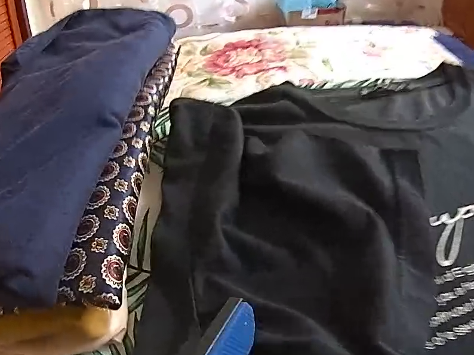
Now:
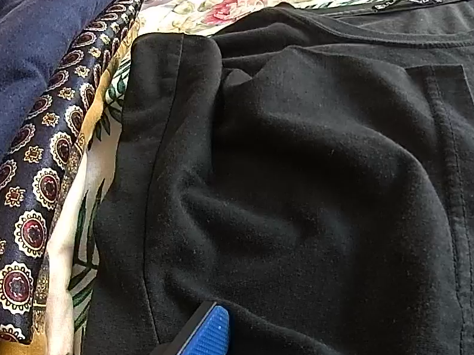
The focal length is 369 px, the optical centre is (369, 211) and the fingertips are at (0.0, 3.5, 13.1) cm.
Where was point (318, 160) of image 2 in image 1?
[312, 211]
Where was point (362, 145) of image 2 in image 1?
[343, 204]
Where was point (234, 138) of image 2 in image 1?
[255, 191]
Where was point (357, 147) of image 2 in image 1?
[339, 205]
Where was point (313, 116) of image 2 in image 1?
[310, 181]
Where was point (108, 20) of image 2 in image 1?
[157, 83]
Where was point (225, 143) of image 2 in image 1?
[248, 194]
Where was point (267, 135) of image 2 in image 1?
[278, 192]
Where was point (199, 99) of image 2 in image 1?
[229, 158]
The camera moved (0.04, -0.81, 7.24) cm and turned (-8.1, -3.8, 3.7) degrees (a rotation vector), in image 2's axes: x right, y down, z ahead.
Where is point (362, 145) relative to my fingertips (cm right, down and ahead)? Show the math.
Same point in image 1: (343, 204)
Lens distortion: small
Without the rotation = (343, 204) rotated by (8.1, 3.8, -3.7) degrees = (365, 152)
Parallax in y = 152 - 145 = 7 px, too small to triangulate
Estimated depth ≈ 13.6 cm
Right of the camera = (x - centre x) · depth / focal length = (362 - 369) · 13.6 / 369 = -0.3 cm
Down from the camera = (y - centre y) · depth / focal length = (145 - 211) · 13.6 / 369 = -2.4 cm
Offset = (right, down, depth) - fingertips = (-0.3, -2.4, 13.6) - (0.0, 3.5, 13.1) = (-0.3, -5.9, 0.5) cm
Between the fingers? no
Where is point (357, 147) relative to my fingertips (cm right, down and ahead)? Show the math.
Same point in image 1: (339, 205)
Lens distortion: small
Without the rotation = (339, 205) rotated by (8.1, 3.8, -3.7) degrees = (361, 154)
Parallax in y = 154 - 147 = 7 px, too small to triangulate
Estimated depth ≈ 13.6 cm
Right of the camera = (x - centre x) · depth / focal length = (357 - 369) · 13.6 / 369 = -0.4 cm
Down from the camera = (y - centre y) · depth / focal length = (147 - 211) · 13.6 / 369 = -2.4 cm
Offset = (right, down, depth) - fingertips = (-0.4, -2.4, 13.6) - (0.0, 3.5, 13.1) = (-0.4, -5.9, 0.5) cm
Between the fingers? no
